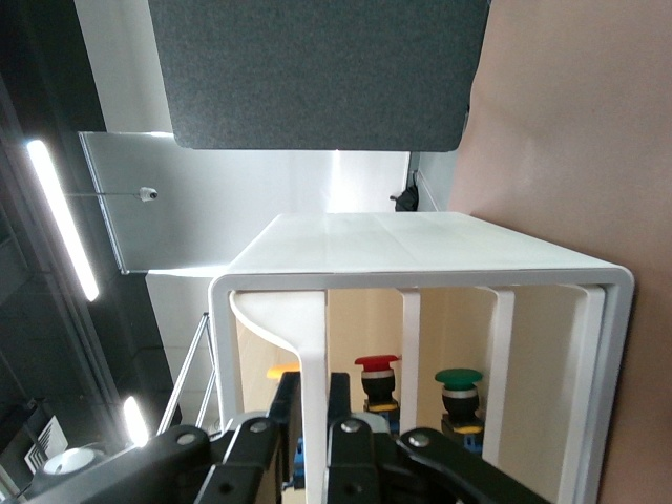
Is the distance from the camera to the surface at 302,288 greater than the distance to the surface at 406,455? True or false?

True

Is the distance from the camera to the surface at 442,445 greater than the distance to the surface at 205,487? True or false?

True

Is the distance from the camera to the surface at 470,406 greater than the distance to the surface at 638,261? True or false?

True

